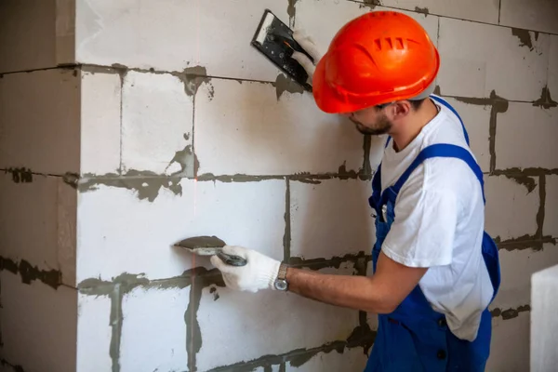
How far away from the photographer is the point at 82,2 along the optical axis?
170 cm

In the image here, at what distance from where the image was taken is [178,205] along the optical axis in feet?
6.40

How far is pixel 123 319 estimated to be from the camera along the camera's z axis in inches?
73.7

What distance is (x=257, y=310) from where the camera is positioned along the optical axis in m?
2.17

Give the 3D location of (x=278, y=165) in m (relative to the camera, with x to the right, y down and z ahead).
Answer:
(0.00, -0.08, 2.16)

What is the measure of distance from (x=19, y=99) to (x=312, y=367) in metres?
1.59

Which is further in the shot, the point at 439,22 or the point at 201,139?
the point at 439,22

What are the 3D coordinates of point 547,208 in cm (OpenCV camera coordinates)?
(145, 12, 297)

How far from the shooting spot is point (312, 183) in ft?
7.39

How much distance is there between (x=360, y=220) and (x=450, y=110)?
62 centimetres

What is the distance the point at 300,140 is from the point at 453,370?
1012mm

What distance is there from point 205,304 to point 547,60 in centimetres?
219

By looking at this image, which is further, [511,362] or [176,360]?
[511,362]

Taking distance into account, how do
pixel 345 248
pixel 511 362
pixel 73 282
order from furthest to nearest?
1. pixel 511 362
2. pixel 345 248
3. pixel 73 282

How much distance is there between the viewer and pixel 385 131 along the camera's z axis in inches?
71.8

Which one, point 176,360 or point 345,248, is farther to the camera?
point 345,248

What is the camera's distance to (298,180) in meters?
2.22

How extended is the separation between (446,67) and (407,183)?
1102 mm

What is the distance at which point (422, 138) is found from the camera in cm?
176

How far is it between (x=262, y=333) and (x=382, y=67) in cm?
115

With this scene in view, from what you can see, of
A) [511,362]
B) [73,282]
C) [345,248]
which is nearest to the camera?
[73,282]

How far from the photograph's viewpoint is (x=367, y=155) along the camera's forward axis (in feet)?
7.88

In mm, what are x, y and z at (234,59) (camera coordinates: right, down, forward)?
(-162, -462, 2023)
